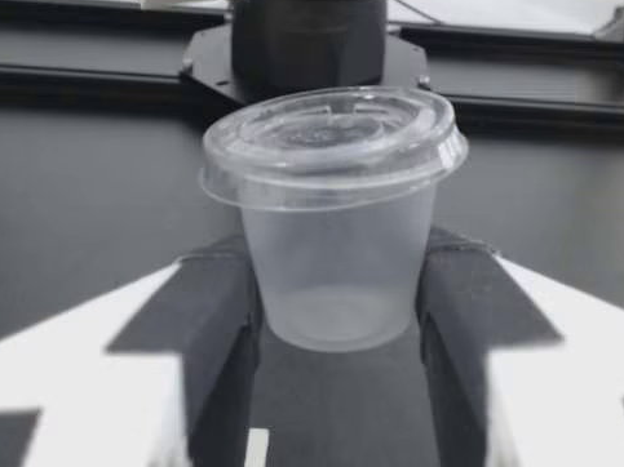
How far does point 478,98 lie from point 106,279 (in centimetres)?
33.2

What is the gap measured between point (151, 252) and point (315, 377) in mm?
137

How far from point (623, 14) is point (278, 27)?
36.8cm

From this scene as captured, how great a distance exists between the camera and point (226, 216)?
51.0 cm

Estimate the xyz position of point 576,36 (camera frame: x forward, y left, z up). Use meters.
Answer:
(0.771, -0.253, 0.189)

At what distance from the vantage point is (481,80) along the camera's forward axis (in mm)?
706

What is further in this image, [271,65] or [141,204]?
[271,65]

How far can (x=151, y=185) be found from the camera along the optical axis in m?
0.54

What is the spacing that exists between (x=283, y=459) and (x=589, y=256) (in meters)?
0.24

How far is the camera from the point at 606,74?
0.73 metres

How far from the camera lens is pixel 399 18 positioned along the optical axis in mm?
852

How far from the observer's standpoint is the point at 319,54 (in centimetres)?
60.1

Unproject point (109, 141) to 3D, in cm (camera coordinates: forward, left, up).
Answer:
(58.7, 14.3, 6.5)

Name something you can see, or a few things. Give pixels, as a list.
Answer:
- cup (337,272)

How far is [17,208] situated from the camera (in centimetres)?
51.2

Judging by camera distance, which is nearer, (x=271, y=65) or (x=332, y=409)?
(x=332, y=409)

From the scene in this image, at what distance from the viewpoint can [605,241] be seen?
1.645 feet

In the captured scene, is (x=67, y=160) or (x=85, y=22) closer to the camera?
(x=67, y=160)
